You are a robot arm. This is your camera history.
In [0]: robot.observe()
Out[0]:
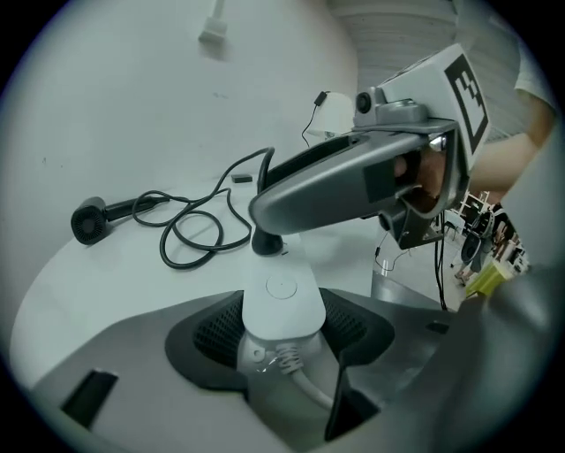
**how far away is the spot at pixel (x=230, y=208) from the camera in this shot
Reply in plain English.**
About 239 millimeters from the camera.

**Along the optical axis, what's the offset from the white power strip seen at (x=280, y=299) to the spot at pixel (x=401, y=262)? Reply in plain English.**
It's 1327 millimeters farther away.

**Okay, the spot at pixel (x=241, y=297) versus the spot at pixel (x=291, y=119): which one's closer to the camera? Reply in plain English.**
Pretty sure it's the spot at pixel (x=241, y=297).

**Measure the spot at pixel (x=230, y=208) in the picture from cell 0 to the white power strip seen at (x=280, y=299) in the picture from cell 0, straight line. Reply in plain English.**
Straight line: 204 millimeters.

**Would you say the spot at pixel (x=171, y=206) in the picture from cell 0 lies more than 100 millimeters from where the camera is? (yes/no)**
Yes

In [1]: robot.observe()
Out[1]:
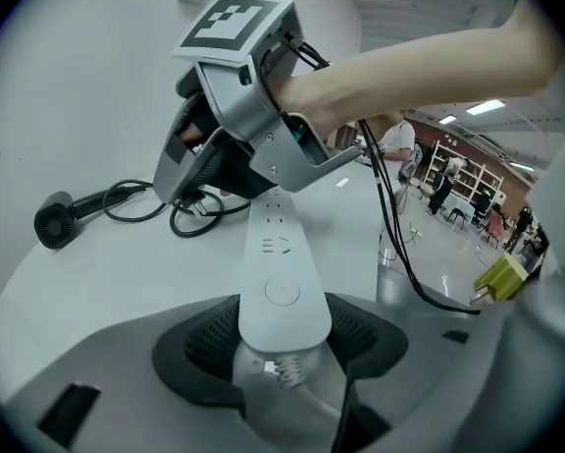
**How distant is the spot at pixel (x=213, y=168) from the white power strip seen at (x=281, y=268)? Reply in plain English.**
Best guess: 113 millimeters.

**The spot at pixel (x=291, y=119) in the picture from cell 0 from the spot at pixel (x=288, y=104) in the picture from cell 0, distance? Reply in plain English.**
About 81 millimeters apart.

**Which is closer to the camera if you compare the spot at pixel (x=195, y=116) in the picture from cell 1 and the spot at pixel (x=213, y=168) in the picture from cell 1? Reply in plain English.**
The spot at pixel (x=195, y=116) in the picture from cell 1 is in front.

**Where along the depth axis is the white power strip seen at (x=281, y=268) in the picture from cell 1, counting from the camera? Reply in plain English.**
Close to 99 millimeters.

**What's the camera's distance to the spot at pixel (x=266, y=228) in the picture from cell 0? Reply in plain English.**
That's 68 millimeters.

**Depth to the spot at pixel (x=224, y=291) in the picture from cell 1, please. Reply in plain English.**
Estimated at 115 millimeters.

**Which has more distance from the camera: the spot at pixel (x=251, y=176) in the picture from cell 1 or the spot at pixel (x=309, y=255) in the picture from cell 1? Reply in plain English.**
The spot at pixel (x=251, y=176) in the picture from cell 1 is further.

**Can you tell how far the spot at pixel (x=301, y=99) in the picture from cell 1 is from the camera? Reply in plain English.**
About 96 millimeters.

